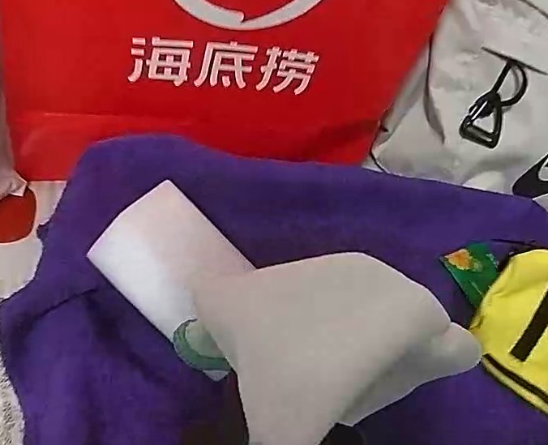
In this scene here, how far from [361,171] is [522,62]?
141mm

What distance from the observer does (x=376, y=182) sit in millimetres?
312

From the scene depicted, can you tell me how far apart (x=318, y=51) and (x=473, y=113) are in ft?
0.43

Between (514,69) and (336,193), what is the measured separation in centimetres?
15.8

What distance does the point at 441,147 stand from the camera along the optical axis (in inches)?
12.92

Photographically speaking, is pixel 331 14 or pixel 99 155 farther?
pixel 99 155

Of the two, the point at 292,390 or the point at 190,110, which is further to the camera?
the point at 190,110

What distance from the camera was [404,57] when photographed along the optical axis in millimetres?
266

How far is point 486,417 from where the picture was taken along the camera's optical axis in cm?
24.1

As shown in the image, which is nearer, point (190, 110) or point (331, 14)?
point (331, 14)

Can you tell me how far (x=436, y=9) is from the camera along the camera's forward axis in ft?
0.80

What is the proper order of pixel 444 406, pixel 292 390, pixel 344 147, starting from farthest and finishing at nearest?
pixel 344 147 > pixel 444 406 > pixel 292 390

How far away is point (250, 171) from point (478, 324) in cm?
15.4

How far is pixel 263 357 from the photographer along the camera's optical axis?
0.307 ft

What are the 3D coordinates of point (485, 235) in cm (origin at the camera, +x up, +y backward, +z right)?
(-0.8, -35.1, 15.9)

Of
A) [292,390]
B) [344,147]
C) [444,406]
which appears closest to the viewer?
[292,390]

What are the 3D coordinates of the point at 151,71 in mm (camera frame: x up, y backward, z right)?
(76, -236, -60)

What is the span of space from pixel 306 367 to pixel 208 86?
0.636ft

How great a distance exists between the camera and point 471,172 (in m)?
0.34

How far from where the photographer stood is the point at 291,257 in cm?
29.1

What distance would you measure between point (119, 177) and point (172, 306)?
0.09 metres

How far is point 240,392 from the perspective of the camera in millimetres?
93

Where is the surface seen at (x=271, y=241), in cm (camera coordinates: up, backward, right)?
(-1.1, -29.2, -0.2)
